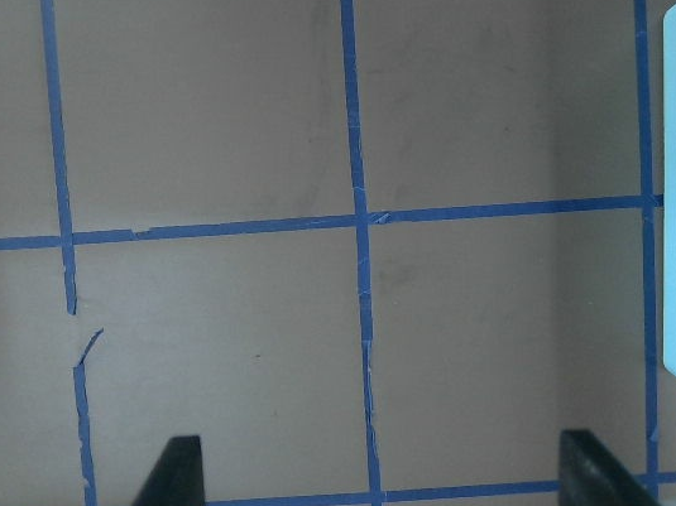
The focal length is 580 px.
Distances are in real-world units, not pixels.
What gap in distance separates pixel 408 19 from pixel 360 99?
75 mm

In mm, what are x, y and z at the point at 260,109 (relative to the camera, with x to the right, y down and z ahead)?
(-63, -118, 475)

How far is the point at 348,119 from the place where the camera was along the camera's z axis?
1.562 ft

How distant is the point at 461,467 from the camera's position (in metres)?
0.510

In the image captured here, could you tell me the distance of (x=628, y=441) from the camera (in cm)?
50.6

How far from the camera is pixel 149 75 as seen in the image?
1.549ft

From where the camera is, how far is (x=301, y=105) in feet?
1.557

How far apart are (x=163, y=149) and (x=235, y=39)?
0.108 metres

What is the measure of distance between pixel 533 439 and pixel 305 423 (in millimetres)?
196

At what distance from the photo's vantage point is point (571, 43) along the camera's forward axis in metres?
0.468

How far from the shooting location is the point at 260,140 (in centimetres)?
47.8

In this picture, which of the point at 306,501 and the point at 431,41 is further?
the point at 306,501

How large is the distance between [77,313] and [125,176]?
124 millimetres

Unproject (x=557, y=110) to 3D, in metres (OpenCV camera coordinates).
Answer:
(0.180, -0.117, 0.474)

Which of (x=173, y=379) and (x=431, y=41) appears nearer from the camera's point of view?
(x=431, y=41)

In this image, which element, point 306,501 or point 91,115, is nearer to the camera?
point 91,115

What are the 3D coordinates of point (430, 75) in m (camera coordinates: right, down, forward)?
(0.075, -0.146, 0.472)

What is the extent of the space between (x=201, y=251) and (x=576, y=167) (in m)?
0.319

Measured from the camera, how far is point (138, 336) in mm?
497

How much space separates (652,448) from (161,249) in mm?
452

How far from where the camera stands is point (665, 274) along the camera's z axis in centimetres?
48.4
